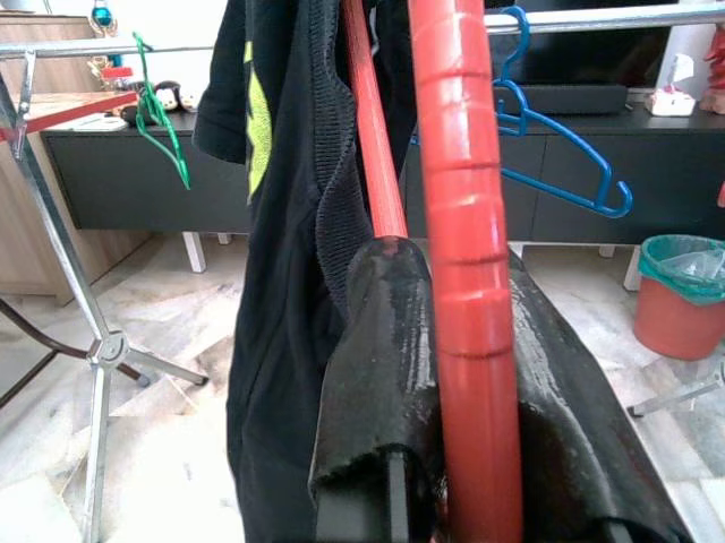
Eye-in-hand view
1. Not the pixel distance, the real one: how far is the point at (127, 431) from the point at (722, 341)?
Approximately 154.2 centimeters.
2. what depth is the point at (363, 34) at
It's roughly 15.6 centimeters from the lens.
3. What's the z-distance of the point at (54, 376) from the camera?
That's 121.6 centimeters.
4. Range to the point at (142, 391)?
115.4 centimeters, roughly.
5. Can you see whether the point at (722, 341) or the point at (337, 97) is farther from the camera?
The farther one is the point at (722, 341).
